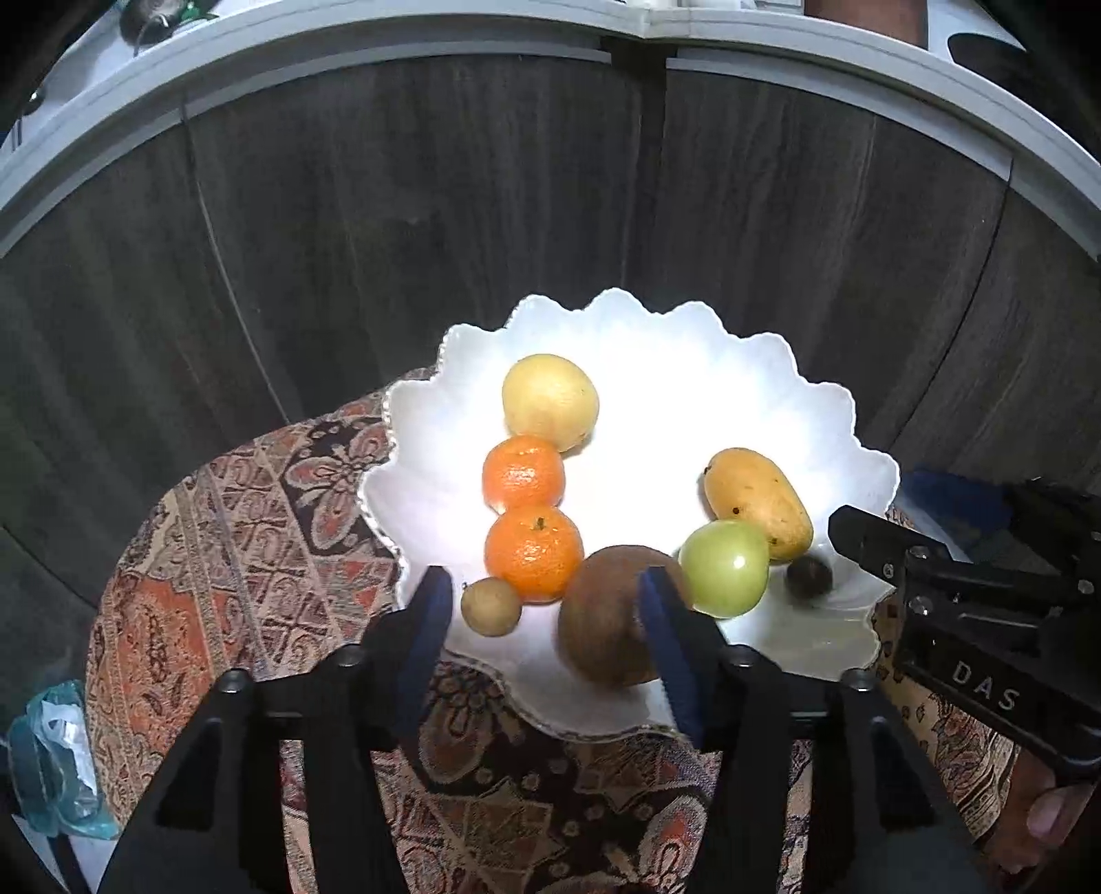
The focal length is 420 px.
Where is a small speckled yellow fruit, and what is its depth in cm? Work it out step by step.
Position in the image: (548, 399)
Edge pixels: (503, 383), (596, 417)
Size in pixels = √((596 - 503)² + (417 - 383)²) = 99 px
True size ≈ 5.8 cm
Distance = focal length · true size / size in pixels = 420 · 5.8 / 99 = 24.6 cm
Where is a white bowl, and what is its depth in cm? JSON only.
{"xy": [682, 389], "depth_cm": 28.6}
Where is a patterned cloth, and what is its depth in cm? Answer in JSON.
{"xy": [258, 566], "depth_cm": 21.4}
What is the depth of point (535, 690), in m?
0.135
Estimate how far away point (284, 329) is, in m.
0.310
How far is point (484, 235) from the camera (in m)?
0.371
